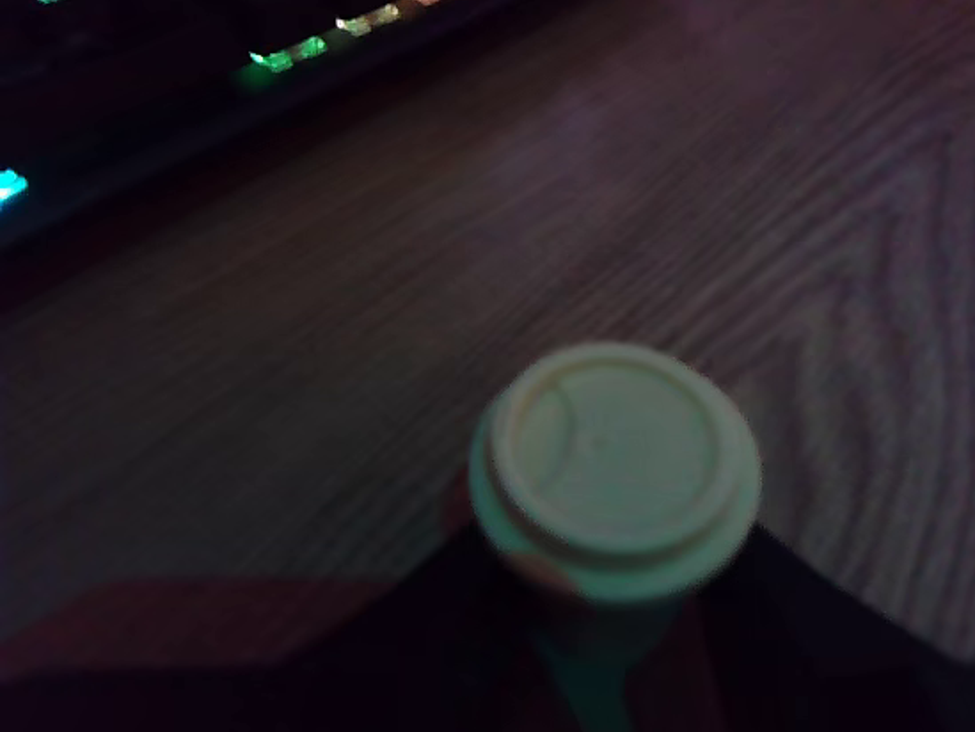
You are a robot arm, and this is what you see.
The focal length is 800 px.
Operator: Would you mind estimating how wide the cream pod is? A rough figure will do.
Robot: 35 mm
Operator: Tell me the distance from the viewpoint to the cream pod. A rough figure will do.
Robot: 97 mm
